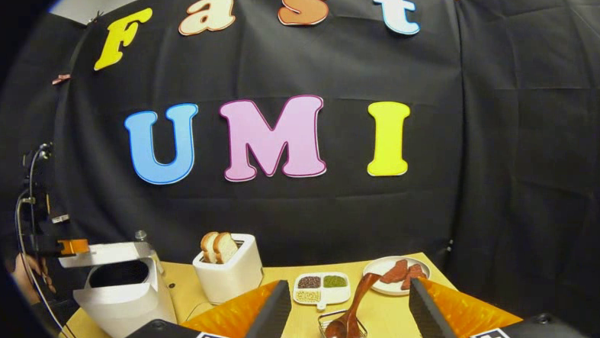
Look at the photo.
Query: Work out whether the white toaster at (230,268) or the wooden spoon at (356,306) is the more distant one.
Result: The white toaster.
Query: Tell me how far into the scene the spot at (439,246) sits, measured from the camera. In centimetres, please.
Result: 92.2 cm.
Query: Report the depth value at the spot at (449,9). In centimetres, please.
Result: 79.1 cm.
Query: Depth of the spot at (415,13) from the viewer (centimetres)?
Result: 79.9 cm.
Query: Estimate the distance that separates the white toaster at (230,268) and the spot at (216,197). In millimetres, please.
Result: 372 mm.
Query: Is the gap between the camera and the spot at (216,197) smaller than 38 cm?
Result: No.
